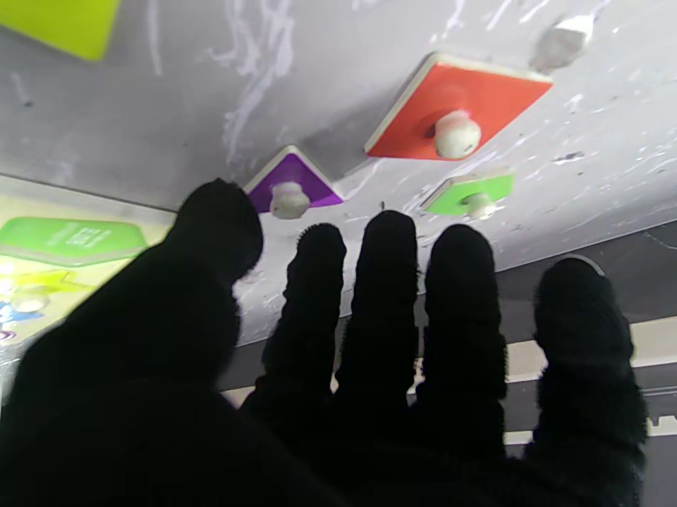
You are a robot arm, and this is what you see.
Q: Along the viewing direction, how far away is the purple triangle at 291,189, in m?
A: About 0.134 meters from the camera.
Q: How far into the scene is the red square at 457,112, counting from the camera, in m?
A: Somewhere near 0.112 meters.
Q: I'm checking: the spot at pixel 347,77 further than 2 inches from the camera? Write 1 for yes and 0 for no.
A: 1
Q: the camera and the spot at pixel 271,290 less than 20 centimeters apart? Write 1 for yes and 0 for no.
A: 0
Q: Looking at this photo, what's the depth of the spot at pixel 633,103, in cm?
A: Looks like 13.6 centimeters.
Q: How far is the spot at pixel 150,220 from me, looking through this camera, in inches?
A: That's 5.3 inches.
